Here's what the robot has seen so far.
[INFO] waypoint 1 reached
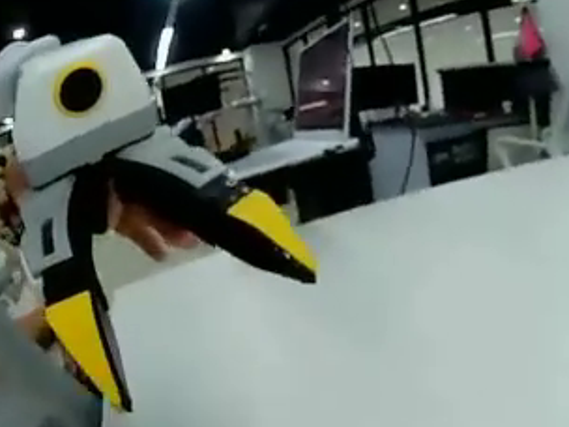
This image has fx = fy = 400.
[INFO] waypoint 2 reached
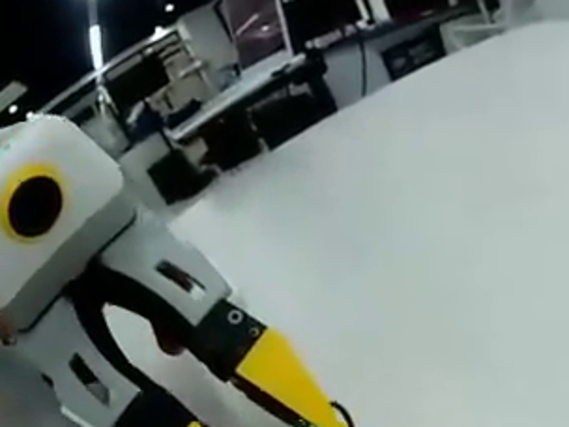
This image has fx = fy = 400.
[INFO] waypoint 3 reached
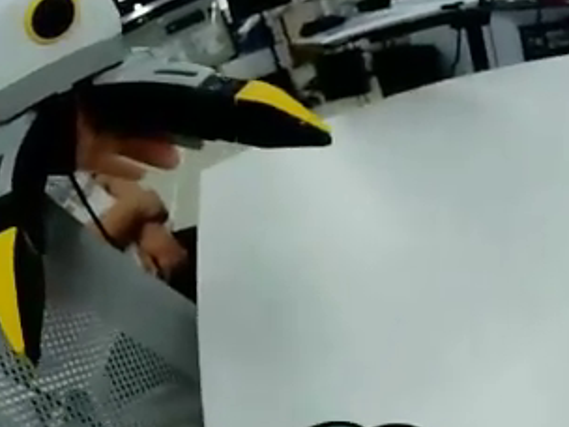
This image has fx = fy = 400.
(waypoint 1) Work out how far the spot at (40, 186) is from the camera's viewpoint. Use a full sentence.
Relative to the camera, the spot at (40, 186) sits at a depth of 17.6 cm.

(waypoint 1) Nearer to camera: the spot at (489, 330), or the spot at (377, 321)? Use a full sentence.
Of the spot at (489, 330) and the spot at (377, 321), the one in front from the camera's view is the spot at (489, 330).

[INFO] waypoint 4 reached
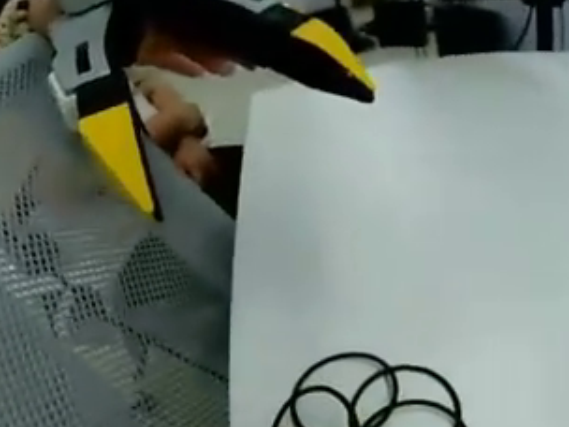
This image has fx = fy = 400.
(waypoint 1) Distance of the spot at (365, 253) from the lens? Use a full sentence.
From the lens, the spot at (365, 253) is about 49.9 cm away.

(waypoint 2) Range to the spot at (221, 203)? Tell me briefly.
The spot at (221, 203) is at a depth of 53.9 cm.

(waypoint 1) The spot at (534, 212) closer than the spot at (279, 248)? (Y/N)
N

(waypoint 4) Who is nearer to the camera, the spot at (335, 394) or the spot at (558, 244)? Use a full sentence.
Measured from the camera, the closer of the spot at (335, 394) and the spot at (558, 244) is the spot at (335, 394).

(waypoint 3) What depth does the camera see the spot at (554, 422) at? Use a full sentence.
From where the picture was taken, the spot at (554, 422) is about 10.5 cm away.

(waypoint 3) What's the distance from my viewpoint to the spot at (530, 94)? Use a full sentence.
Relative to the camera, the spot at (530, 94) sits at a depth of 39.5 cm.

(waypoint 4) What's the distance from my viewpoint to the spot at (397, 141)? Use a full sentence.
The spot at (397, 141) lies at roughly 30.6 cm from the camera.

